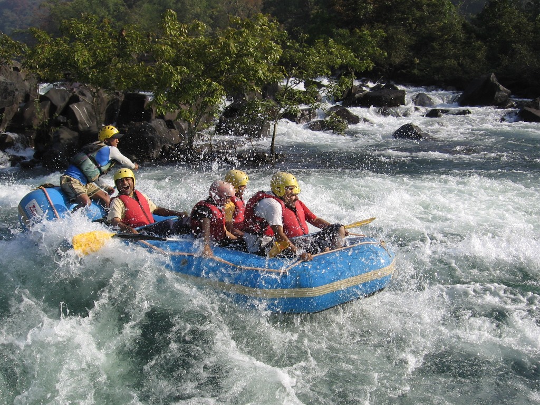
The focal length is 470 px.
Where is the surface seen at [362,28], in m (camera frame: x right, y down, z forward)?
(5.17, -9.74, 26.55)

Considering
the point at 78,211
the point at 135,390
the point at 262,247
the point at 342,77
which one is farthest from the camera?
the point at 342,77

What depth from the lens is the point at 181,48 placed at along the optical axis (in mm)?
12055

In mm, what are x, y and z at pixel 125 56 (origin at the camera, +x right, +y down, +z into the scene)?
(-4629, -4680, 15188)

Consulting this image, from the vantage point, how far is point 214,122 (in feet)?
54.5

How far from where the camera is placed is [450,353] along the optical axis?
4.90 meters

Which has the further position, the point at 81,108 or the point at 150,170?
the point at 81,108

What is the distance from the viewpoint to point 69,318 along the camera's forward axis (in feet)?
17.5

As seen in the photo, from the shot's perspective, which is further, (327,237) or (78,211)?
(78,211)

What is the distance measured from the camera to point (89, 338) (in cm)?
504

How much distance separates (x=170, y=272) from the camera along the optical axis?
5484 mm

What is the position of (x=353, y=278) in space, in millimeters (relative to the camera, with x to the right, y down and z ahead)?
(899, 820, 5109)

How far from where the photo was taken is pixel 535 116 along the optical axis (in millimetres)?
18453

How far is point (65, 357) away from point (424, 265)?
4776 millimetres

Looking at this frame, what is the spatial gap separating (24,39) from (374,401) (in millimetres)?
69816

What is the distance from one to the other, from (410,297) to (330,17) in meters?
27.5

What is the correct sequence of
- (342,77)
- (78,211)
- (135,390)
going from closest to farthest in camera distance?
(135,390), (78,211), (342,77)

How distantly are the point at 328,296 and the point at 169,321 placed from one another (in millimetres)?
1846

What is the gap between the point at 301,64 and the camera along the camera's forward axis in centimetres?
1253

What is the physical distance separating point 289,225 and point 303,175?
6.59 meters

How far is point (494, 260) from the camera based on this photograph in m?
6.90

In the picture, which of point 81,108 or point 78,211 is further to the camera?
point 81,108

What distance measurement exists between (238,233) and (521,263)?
411 cm
